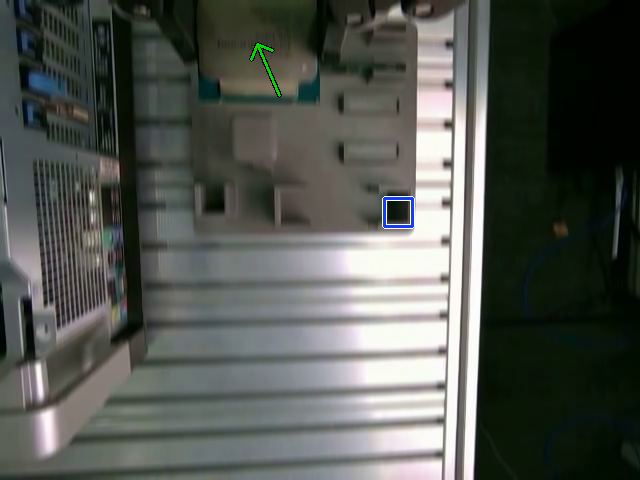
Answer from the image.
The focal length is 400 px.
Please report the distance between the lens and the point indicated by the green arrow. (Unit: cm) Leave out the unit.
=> 14.2
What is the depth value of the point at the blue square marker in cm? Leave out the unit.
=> 38.5
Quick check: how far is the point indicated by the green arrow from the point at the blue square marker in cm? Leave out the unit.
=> 26.6
